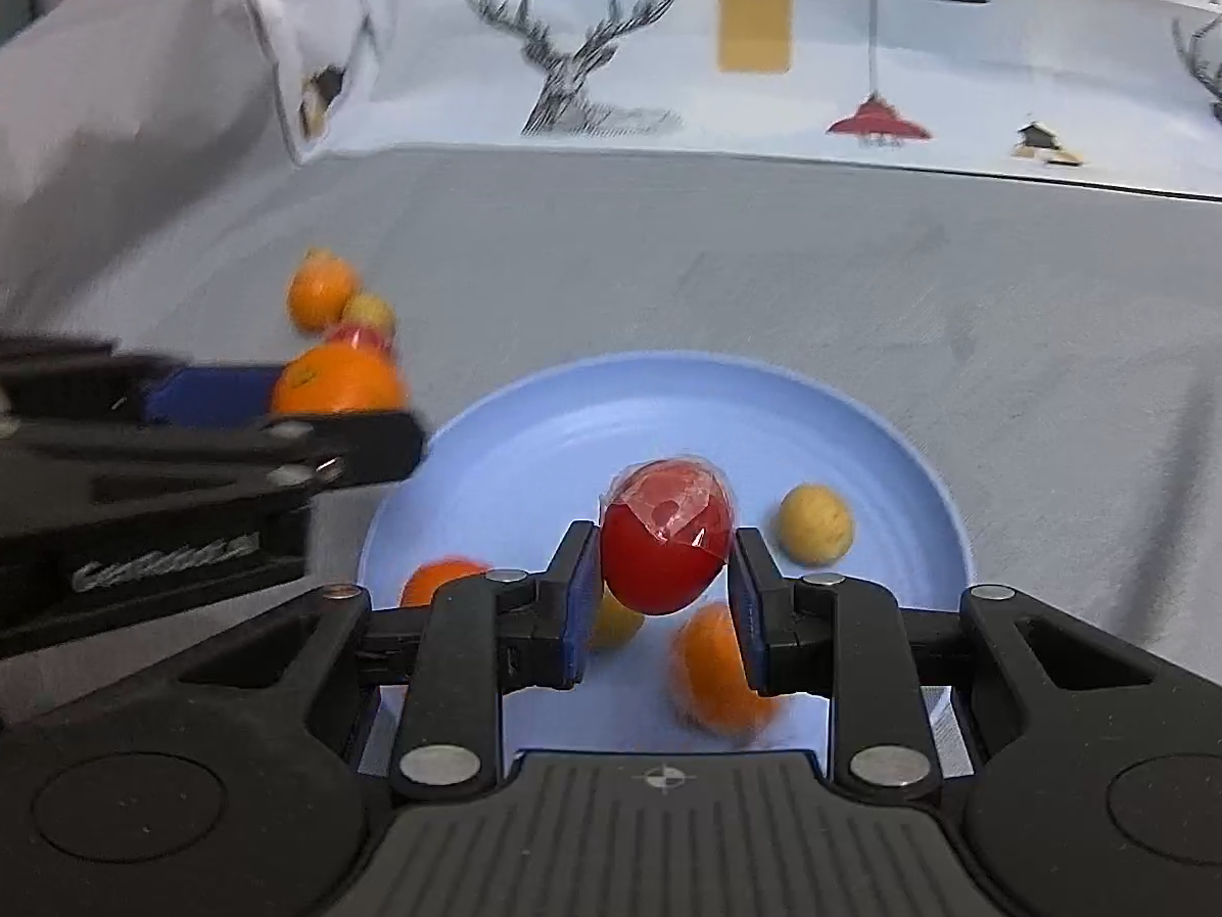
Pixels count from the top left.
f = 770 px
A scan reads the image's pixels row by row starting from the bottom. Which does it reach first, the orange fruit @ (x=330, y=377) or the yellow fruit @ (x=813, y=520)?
the yellow fruit

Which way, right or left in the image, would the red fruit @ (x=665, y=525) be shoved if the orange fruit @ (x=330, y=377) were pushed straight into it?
right

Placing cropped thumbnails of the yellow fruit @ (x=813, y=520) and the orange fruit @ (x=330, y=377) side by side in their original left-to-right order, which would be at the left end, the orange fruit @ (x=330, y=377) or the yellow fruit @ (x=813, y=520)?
the orange fruit

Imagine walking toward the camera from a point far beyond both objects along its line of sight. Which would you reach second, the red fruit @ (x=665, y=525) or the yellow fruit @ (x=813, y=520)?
the red fruit

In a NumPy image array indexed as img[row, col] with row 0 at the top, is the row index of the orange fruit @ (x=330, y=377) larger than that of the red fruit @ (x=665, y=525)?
no

